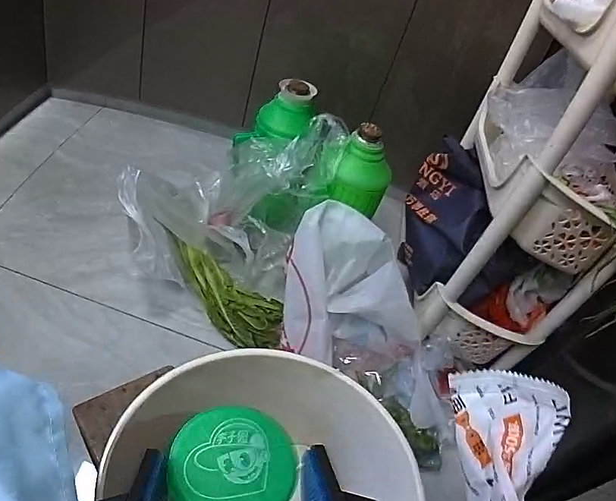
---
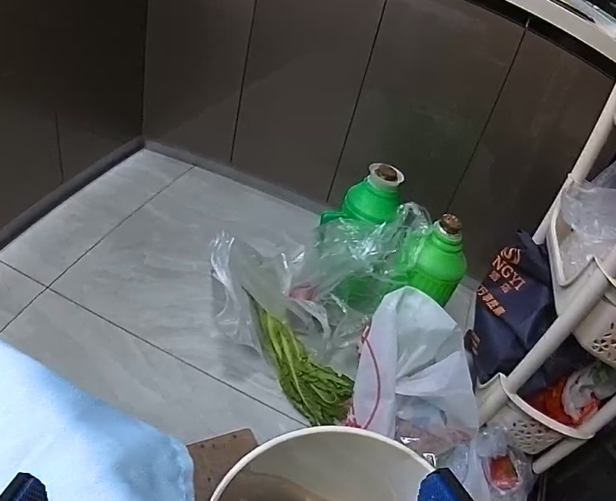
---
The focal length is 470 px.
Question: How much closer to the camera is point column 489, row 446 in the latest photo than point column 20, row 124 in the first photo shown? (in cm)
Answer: 35.3

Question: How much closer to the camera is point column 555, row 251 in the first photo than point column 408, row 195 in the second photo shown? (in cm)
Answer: 55.6

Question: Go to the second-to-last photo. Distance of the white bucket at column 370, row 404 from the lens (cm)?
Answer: 28.6

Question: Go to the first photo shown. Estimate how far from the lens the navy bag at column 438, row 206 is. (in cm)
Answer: 81.3

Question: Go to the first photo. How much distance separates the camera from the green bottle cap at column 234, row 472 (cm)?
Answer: 11.0

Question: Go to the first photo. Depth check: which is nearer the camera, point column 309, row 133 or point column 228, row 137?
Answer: point column 309, row 133

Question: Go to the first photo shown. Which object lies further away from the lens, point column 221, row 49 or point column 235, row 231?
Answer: point column 221, row 49

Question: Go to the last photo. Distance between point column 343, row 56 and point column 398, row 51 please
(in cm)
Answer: 13.4

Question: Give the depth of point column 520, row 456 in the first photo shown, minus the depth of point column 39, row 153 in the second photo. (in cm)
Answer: -84.2

